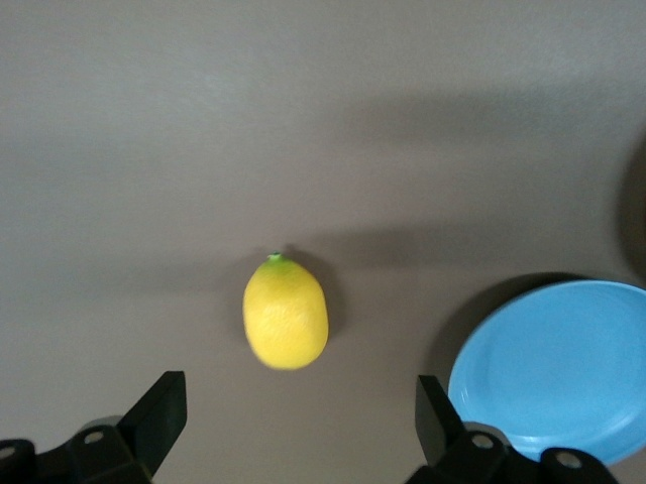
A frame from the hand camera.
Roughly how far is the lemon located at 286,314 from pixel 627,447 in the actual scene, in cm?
approx 33.5 centimetres
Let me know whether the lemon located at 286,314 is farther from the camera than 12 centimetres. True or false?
True
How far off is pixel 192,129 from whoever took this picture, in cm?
Close to 28.3 centimetres.
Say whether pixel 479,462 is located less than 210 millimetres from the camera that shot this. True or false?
True
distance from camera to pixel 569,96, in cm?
About 27.1 centimetres.
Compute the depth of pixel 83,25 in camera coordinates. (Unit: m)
Roughly 0.261 metres from the viewpoint.
